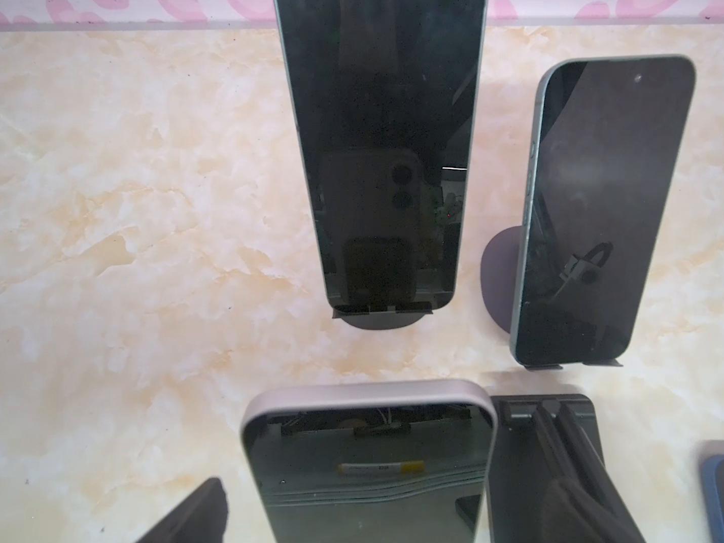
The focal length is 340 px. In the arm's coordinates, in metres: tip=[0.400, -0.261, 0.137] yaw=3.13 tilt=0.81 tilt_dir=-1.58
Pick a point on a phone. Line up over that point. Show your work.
Phone: at (374, 532)
Where the gripper would land: (381, 495)
Error right in the image ≈ -0.002 m
Error up in the image ≈ -0.013 m
Image right, in the arm's axes = (cos(yaw), sin(yaw)) = (cos(3.13), sin(3.13)) = (-1.000, 0.012)
Image up, in the arm's axes = (-sin(yaw), cos(yaw)) = (-0.012, -1.000)
Move = error right × image right + error up × image up = -0.002 × (-1.000, 0.012) + (-0.013) × (-0.012, -1.000) = (0.002, 0.013) m
Goal = tip + move = (0.400, -0.261) + (0.002, 0.013) = (0.402, -0.248) m
Distance to move = √(0.002² + 0.013²) = 0.013 m
Lined up already (within 0.02 m)? 0.013 < 0.02, so yes
